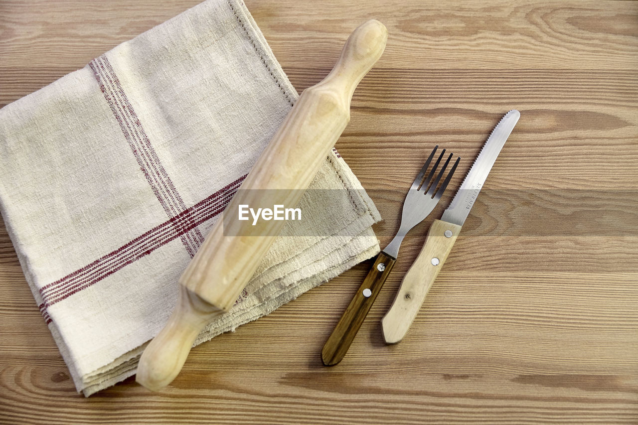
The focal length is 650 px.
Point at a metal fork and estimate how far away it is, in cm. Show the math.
Location: (389, 256)
Edges: (325, 363), (444, 149)
Apparent size = sqrt((444 - 325)^2 + (363 - 149)^2) = 245 px
True size ≈ 21.3 cm
Distance = focal length * true size / apparent size = 650 * 21.3 / 245 = 56.5 cm
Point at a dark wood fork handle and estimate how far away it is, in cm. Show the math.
Location: (357, 311)
Edges: (326, 364), (389, 256)
Apparent size = sqrt((389 - 326)^2 + (364 - 256)^2) = 125 px
True size ≈ 10.8 cm
Distance = focal length * true size / apparent size = 650 * 10.8 / 125 = 56.2 cm
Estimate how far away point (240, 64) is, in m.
0.574
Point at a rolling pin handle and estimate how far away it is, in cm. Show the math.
Location: (175, 340)
Edges: (145, 386), (202, 299)
Apparent size = sqrt((202 - 145)^2 + (386 - 299)^2) = 104 px
True size ≈ 7.8 cm
Distance = focal length * true size / apparent size = 650 * 7.8 / 104 = 48.8 cm
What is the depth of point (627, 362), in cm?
56.4
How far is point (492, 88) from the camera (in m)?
0.617
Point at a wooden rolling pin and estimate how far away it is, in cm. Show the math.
Location: (268, 173)
Edges: (146, 384), (378, 22)
Apparent size = sqrt((378 - 146)^2 + (384 - 22)^2) = 430 px
True size ≈ 33.1 cm
Distance = focal length * true size / apparent size = 650 * 33.1 / 430 = 50.0 cm
